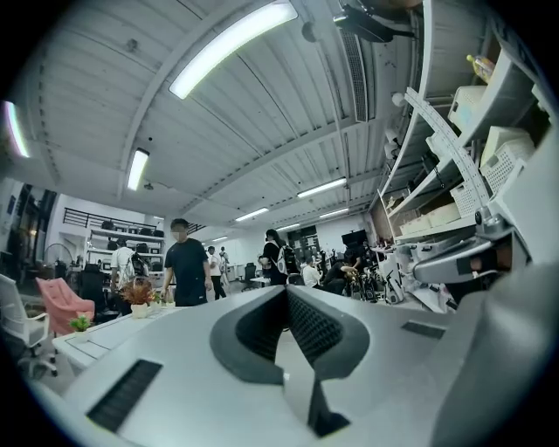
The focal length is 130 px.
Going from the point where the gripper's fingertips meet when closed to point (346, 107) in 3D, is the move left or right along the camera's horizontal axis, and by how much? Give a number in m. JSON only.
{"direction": "right", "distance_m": 0.912}

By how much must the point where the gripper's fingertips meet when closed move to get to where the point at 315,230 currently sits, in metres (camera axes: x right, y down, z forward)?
(1.201, 0.293, 4.727)

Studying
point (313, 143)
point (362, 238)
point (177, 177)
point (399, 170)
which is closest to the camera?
point (399, 170)

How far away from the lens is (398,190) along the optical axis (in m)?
1.843

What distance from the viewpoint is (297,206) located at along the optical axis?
15.086ft

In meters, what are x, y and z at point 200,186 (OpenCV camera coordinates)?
(-1.939, -0.828, 2.731)

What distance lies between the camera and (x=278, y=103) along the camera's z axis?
1357mm

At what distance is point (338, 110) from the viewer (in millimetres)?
1509

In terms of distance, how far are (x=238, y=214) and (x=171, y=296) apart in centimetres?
334.4

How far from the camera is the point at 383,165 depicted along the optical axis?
2.948 meters

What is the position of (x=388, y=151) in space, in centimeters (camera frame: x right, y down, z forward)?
(143.7, -96.6, 139.6)

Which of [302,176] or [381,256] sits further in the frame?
[381,256]

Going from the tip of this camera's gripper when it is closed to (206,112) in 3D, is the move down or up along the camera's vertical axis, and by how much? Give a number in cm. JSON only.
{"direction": "up", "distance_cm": 146.1}

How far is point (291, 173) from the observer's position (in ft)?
9.656

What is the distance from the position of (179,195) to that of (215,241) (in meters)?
2.666

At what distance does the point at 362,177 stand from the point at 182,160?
4255mm

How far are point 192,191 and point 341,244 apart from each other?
5.037 m

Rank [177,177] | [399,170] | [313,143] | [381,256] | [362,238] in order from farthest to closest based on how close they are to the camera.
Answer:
1. [362,238]
2. [381,256]
3. [177,177]
4. [313,143]
5. [399,170]

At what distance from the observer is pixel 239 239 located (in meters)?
5.068

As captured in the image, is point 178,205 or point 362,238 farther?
point 362,238

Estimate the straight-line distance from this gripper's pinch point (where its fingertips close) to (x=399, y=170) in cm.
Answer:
212.0

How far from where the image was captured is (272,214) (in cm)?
490.7

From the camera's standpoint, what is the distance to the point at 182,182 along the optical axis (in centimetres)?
240.4

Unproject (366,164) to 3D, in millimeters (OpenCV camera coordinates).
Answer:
(2114, -1461, 2883)

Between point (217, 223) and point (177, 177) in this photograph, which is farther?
point (217, 223)

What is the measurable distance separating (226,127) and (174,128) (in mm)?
764

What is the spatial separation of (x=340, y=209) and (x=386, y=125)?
3178mm
